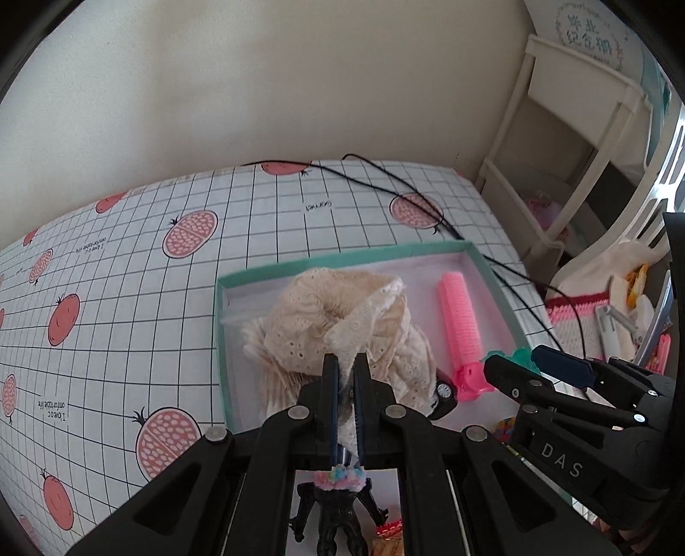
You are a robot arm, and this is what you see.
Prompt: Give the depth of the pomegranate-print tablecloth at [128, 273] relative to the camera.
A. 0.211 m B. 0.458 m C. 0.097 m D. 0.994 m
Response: A

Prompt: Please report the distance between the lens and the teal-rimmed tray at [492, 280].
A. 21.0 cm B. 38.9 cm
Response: A

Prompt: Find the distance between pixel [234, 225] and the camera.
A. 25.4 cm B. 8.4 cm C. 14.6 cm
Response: A

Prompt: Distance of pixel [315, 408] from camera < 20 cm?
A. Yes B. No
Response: A

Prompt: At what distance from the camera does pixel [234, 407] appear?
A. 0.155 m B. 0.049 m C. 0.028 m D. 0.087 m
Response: A

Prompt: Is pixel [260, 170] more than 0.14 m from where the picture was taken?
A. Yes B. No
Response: A

